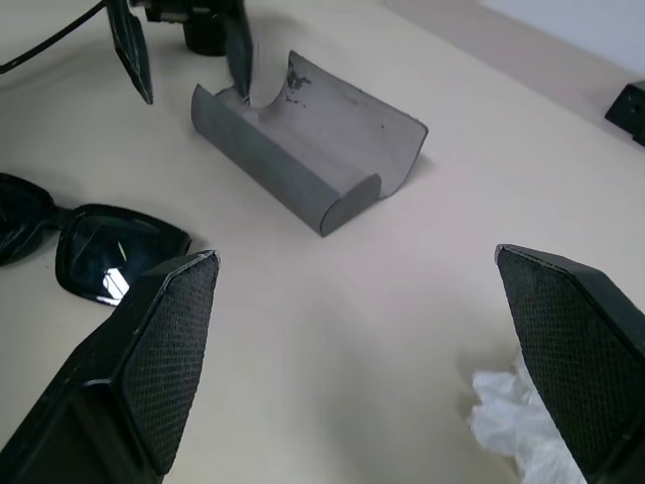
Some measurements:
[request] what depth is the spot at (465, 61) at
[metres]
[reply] approximately 0.480 metres
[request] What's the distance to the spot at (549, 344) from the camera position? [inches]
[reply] approximately 3.1 inches
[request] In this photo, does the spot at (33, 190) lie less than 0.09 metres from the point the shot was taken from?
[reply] no
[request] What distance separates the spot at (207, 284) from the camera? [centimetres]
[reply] approximately 9.1 centimetres
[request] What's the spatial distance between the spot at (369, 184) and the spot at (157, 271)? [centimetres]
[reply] approximately 20.3 centimetres
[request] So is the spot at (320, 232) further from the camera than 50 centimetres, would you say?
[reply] no
